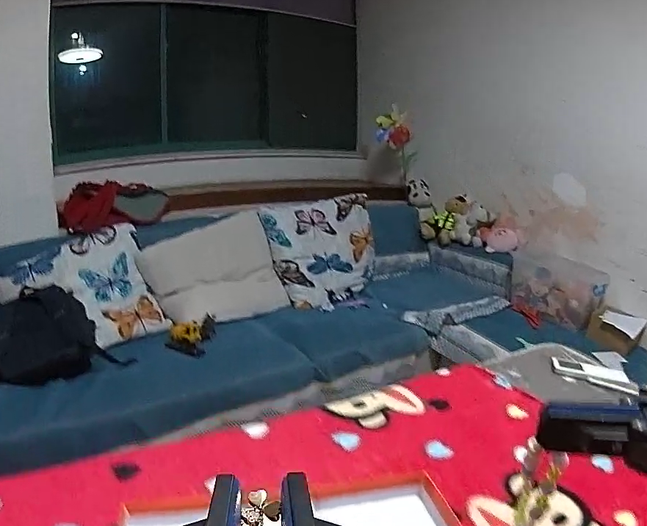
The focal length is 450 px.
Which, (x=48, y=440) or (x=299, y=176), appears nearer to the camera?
(x=48, y=440)

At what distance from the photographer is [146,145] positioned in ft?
8.208

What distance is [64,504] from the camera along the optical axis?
1.183 feet

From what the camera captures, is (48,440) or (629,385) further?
(48,440)

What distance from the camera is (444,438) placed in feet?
1.742

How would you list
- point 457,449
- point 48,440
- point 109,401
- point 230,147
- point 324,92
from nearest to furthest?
point 457,449, point 48,440, point 109,401, point 230,147, point 324,92

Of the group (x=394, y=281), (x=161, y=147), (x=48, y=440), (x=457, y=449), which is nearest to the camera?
(x=457, y=449)

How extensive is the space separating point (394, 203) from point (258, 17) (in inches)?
60.38

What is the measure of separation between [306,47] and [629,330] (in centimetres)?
259.8

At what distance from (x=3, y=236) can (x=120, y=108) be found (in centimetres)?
113.2

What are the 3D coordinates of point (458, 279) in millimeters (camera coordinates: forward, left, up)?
(2342, -719, -65)

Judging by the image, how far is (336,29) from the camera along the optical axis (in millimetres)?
3038

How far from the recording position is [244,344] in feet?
5.069

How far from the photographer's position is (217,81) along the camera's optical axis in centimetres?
267.2

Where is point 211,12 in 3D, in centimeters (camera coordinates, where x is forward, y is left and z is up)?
(253.2, 63.2, 165.8)

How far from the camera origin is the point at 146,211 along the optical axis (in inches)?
74.01

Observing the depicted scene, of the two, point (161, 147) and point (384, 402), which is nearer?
point (384, 402)

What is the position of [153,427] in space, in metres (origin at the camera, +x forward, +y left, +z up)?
(1.131, 0.471, -0.449)

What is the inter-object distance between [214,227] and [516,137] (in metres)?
1.618

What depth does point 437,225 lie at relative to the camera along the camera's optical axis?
8.250 feet

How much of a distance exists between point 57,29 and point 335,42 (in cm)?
186.5

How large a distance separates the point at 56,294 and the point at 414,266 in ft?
5.980

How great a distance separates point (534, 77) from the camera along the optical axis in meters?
2.063
